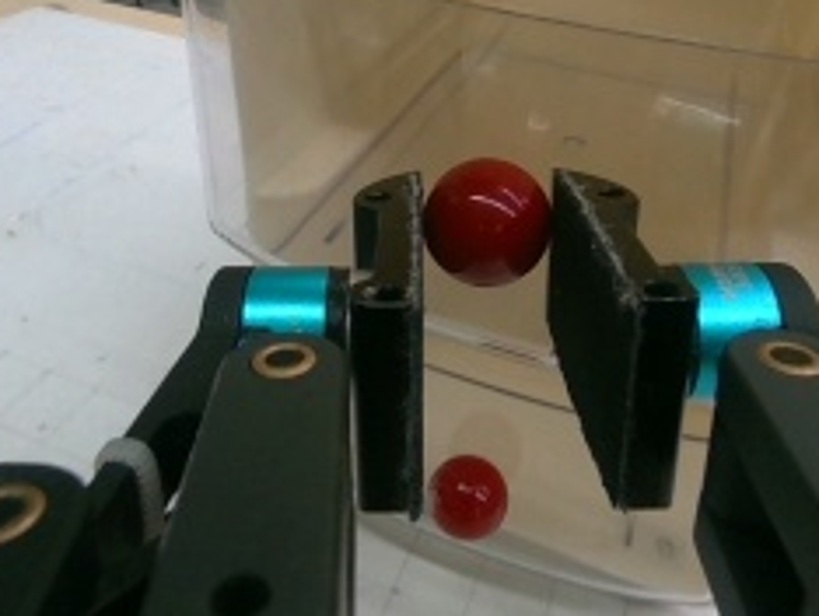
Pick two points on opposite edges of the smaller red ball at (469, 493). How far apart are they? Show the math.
Real span ≈ 1.6 cm
Edges: (469, 456), (469, 537)
Span in the image = 537 − 456 = 81 px
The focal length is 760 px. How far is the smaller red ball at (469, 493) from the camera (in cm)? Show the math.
Depth = focal length × real span ÷ span in the image = 760 × 1.6 ÷ 81 = 15.0 cm
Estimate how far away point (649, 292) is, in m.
0.076
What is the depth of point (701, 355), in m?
0.076
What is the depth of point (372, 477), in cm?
7.9
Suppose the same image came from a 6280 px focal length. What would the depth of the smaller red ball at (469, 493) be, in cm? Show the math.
Depth = focal length × real span ÷ span in the image = 6280 × 1.6 ÷ 81 = 124.0 cm
